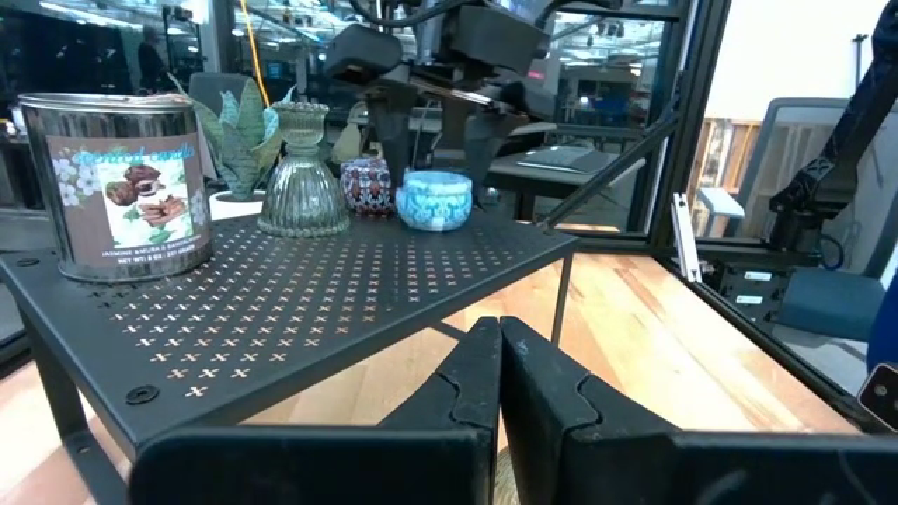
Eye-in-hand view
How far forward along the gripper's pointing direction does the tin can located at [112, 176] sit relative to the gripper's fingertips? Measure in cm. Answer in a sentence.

The gripper's remaining advance to be level with the tin can located at [112, 176] is 12.4 cm.

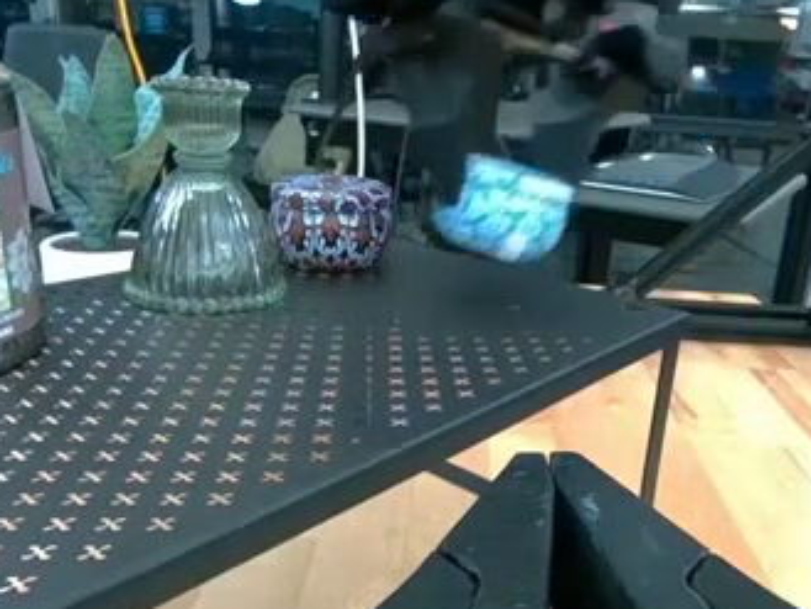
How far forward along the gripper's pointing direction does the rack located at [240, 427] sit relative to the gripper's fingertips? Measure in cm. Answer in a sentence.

The gripper's remaining advance to be level with the rack located at [240, 427] is 11.7 cm.

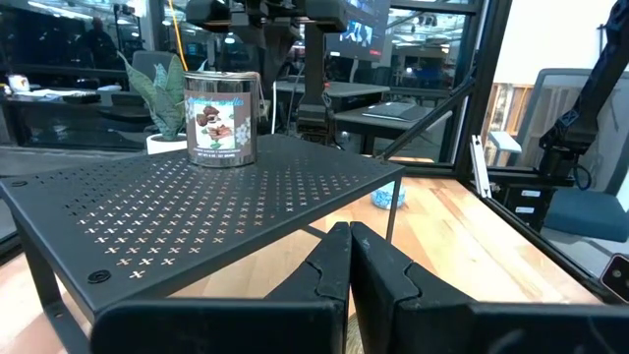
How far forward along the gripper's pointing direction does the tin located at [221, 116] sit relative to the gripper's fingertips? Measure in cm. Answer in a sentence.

The gripper's remaining advance to be level with the tin located at [221, 116] is 22.9 cm.

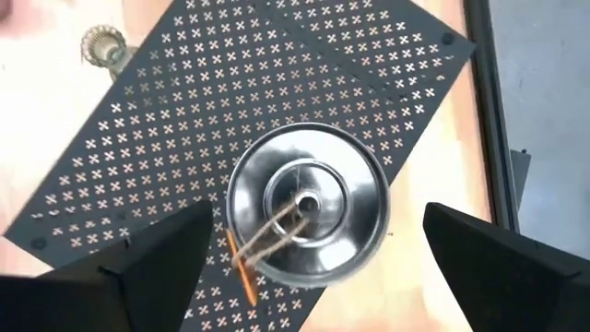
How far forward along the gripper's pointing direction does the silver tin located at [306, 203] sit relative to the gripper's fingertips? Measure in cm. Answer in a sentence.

The gripper's remaining advance to be level with the silver tin located at [306, 203] is 2.6 cm.

